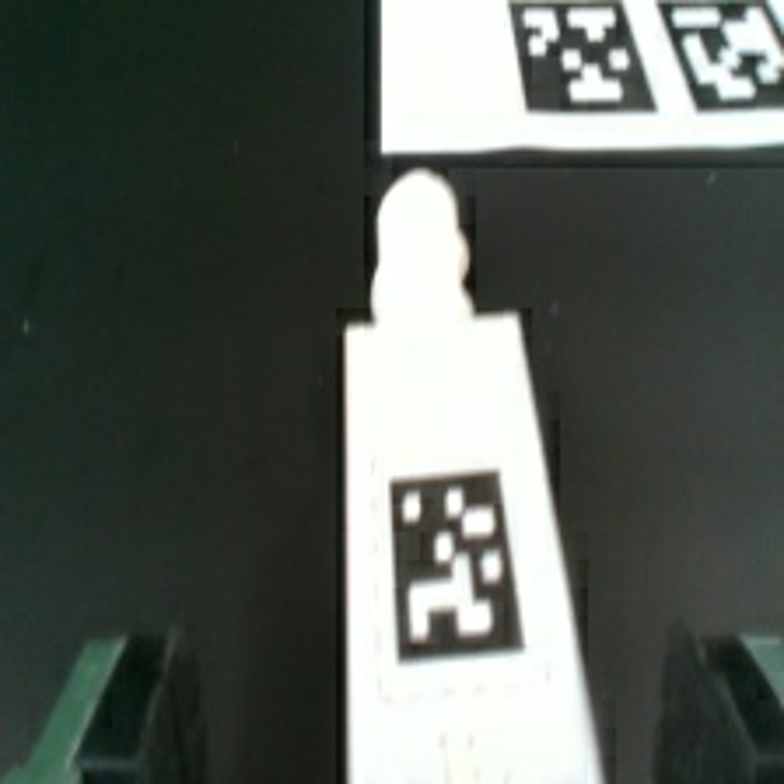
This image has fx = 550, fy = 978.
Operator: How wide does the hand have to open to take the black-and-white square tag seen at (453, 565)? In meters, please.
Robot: 0.019 m
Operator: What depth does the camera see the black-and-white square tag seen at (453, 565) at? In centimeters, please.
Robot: 9.0 cm
